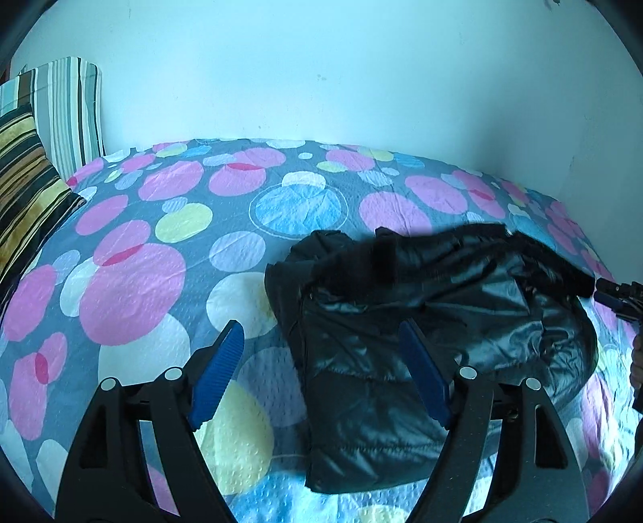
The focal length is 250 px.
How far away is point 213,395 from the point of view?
72 millimetres

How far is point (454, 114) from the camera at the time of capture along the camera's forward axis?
575 millimetres

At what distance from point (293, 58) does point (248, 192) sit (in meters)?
0.41

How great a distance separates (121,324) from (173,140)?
654mm

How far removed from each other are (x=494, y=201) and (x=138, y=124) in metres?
1.10

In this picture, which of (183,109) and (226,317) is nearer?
(226,317)

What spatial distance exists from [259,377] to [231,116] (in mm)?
674

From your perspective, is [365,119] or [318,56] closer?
[318,56]

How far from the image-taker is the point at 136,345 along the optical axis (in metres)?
0.19

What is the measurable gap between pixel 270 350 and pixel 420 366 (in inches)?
6.54

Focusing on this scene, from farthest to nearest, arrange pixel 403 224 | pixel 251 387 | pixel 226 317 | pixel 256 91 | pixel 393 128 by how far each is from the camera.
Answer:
pixel 393 128, pixel 256 91, pixel 403 224, pixel 226 317, pixel 251 387

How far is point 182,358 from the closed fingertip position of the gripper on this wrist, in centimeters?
15.9

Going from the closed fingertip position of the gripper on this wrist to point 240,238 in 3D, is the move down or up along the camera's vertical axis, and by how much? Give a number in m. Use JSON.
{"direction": "up", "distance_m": 0.063}

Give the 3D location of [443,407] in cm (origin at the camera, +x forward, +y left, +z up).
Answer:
(6.2, -3.8, -4.7)

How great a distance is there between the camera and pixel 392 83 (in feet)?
1.75

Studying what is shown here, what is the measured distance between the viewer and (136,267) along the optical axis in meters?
0.27

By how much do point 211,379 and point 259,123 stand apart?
69.8 cm

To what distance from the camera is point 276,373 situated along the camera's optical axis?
203mm

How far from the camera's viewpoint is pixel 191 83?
0.50 meters

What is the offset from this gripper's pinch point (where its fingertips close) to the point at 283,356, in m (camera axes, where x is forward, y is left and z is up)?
(0.086, 0.037, -0.056)

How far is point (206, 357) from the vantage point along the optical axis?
0.259 feet

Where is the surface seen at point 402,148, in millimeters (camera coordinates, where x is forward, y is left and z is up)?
(662, -236, 326)

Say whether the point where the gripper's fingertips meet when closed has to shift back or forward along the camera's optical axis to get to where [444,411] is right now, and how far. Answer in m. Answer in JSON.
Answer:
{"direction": "back", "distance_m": 0.070}

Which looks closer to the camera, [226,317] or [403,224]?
[226,317]

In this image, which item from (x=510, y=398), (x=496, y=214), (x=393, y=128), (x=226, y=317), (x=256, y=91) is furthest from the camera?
(x=393, y=128)

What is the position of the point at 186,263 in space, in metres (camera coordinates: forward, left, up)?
(0.285, 0.175, -0.006)

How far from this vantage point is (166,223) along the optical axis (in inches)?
13.48
